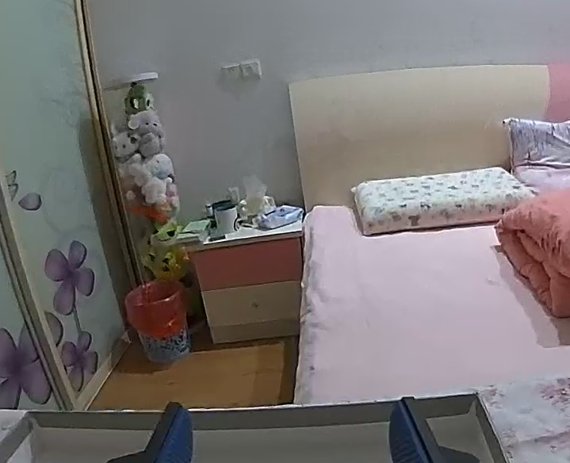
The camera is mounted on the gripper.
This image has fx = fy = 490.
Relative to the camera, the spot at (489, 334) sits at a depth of 0.97 m.
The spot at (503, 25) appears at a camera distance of 1.90 m.
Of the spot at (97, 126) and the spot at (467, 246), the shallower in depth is the spot at (467, 246).
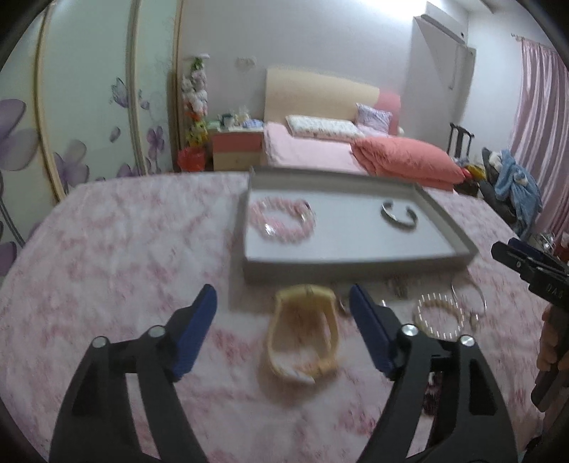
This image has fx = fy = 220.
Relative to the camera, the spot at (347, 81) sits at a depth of 1.71 m.
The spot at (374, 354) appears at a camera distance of 0.07 m.
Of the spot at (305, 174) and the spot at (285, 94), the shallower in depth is the spot at (305, 174).
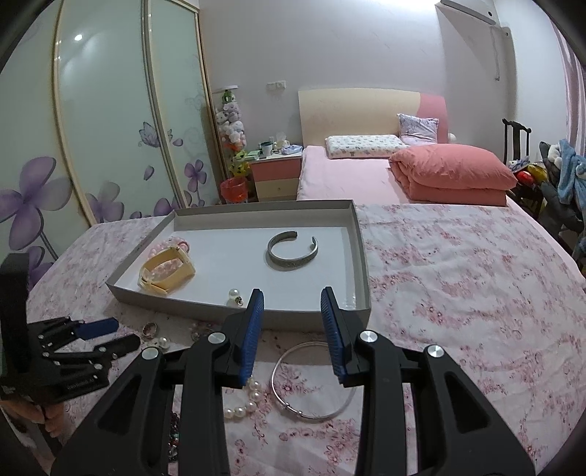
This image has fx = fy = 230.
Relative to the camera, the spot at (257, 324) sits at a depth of 0.10 m.
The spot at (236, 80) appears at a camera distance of 1.74 m.
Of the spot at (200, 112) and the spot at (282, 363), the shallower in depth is the spot at (282, 363).
